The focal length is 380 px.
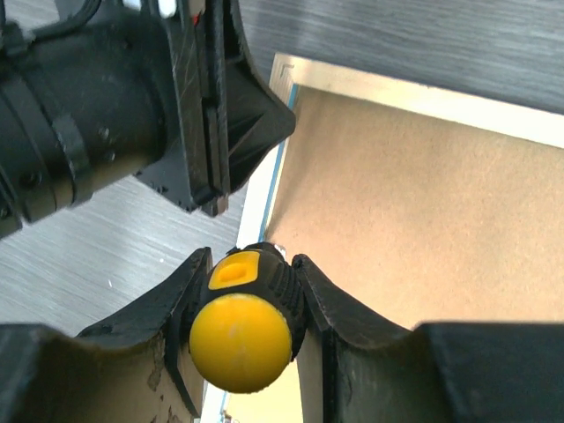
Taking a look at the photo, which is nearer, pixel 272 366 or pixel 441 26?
pixel 272 366

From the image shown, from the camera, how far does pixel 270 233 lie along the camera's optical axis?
273 mm

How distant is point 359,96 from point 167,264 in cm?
20.6

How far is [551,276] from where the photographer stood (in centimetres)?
22.5

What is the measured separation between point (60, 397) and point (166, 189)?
0.134 metres

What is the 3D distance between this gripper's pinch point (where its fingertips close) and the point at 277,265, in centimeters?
3.7

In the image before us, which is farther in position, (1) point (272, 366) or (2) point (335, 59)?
(2) point (335, 59)

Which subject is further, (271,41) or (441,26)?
(271,41)

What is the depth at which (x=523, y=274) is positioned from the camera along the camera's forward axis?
0.752ft

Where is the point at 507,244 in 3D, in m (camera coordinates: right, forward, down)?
(0.130, 0.227, 0.019)

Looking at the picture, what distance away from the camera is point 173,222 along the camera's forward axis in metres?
0.305

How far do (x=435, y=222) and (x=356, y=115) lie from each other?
81 millimetres

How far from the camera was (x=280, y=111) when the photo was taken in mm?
216

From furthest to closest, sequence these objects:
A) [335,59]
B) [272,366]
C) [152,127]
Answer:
[335,59] → [152,127] → [272,366]

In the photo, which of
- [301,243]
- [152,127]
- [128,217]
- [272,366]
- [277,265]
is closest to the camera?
[272,366]

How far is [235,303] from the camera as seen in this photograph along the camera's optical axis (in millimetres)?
95

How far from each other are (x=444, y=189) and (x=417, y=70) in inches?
2.76

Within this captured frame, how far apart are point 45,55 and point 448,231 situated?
0.220 meters

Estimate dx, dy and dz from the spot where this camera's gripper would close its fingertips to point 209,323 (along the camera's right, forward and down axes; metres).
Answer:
(-0.006, -0.055, 0.008)

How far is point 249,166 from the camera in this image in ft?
0.660

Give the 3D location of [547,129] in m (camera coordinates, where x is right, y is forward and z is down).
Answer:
(0.132, 0.197, -0.041)

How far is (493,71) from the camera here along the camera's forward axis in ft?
0.694

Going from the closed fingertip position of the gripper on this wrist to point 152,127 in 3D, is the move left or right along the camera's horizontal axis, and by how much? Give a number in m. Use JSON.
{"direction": "left", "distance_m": 0.034}

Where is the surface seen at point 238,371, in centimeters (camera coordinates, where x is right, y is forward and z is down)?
(-1.1, 9.1, 3.9)

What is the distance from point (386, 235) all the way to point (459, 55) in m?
0.111

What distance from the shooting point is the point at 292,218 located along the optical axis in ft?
0.868

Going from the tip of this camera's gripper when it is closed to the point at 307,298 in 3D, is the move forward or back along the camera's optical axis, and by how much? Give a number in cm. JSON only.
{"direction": "back", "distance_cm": 4.7}
